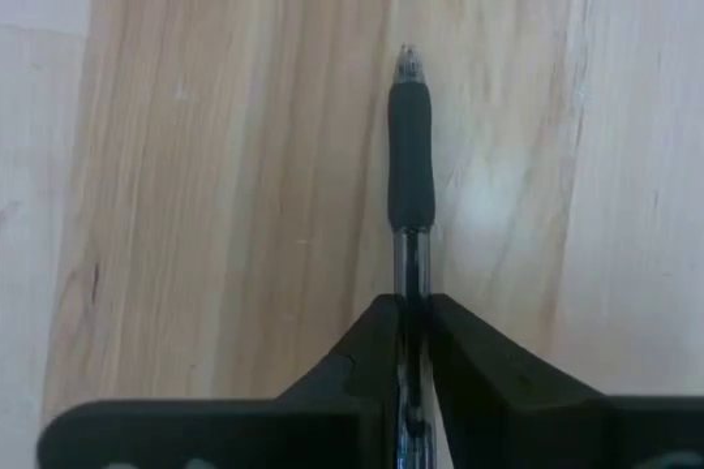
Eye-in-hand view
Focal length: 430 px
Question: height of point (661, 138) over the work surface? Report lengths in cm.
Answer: 0.0 centimeters.

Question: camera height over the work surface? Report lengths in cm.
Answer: 10.1 centimeters.

